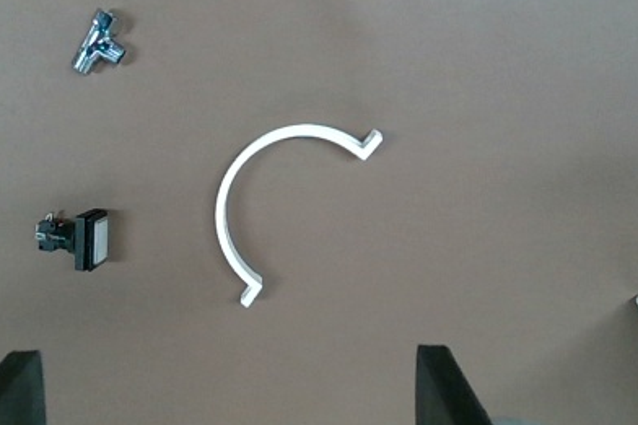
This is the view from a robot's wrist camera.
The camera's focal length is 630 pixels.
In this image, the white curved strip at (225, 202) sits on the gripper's left.
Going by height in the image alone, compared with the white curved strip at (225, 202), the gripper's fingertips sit lower.
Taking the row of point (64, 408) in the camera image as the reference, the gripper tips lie above it.
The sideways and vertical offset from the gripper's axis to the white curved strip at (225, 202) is 33 mm to the left and 48 mm down.
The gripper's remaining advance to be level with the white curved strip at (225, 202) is 414 mm.
